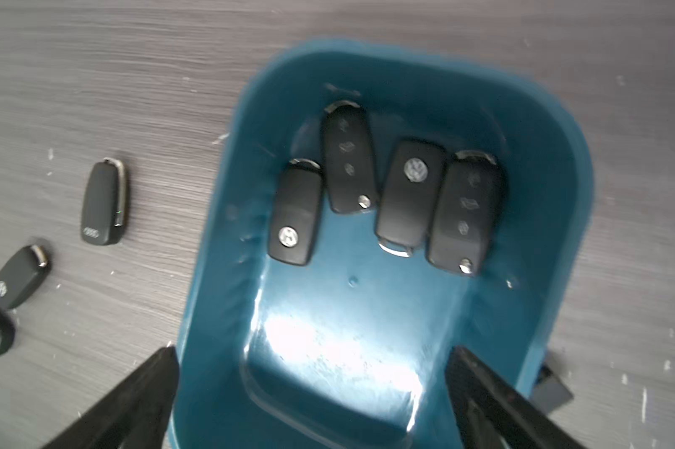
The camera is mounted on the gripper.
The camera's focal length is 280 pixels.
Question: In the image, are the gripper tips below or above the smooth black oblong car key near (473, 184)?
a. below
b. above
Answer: a.

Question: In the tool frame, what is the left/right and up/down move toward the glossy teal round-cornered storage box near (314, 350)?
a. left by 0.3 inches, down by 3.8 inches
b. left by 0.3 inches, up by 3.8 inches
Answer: a.

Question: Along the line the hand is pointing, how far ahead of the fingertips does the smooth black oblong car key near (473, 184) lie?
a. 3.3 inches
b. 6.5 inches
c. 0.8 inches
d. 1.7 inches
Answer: a.

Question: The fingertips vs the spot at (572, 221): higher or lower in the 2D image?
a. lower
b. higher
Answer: a.

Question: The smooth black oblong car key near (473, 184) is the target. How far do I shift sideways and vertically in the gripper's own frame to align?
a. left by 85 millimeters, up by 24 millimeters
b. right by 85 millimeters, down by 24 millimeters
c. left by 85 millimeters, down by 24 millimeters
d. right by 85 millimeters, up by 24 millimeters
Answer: d.

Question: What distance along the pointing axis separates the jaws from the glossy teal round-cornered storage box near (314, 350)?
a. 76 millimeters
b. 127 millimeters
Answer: a.

